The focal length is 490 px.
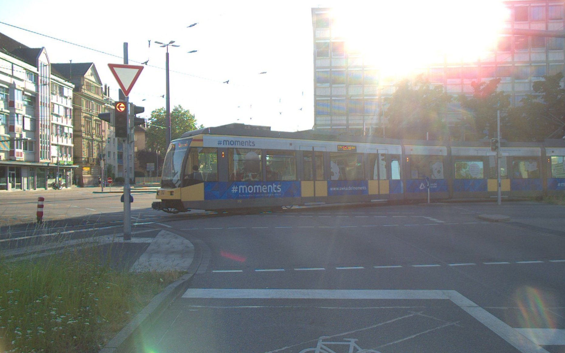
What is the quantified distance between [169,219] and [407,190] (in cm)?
1311

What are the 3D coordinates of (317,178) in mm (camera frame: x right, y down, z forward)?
(1601, 66, 22312)

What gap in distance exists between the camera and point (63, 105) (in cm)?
7837

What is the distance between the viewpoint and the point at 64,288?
4.90m

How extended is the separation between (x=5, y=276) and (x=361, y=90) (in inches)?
2068

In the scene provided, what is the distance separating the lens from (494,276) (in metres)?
7.71

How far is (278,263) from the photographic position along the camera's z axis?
8767 millimetres

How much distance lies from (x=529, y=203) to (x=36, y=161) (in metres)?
65.3

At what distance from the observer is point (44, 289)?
5.01 meters

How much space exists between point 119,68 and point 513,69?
51774 mm

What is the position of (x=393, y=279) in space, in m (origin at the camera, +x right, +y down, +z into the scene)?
(1.67, 1.47, 7.41)

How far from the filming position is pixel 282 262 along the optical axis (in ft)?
28.9

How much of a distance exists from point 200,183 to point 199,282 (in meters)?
11.4

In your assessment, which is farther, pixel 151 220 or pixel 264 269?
pixel 151 220

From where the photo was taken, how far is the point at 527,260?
356 inches

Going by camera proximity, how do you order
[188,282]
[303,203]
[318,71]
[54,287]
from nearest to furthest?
[54,287] < [188,282] < [303,203] < [318,71]

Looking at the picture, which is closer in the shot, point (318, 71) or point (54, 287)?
point (54, 287)

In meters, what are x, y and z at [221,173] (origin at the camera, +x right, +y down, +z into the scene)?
(-2.33, -0.10, 18.74)

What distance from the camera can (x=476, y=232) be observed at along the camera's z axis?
13.3 metres

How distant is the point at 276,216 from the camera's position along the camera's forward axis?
60.0ft

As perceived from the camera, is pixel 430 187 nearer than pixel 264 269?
No

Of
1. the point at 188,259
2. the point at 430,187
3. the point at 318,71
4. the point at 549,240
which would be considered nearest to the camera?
the point at 188,259

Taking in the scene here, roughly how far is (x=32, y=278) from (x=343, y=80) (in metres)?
52.0
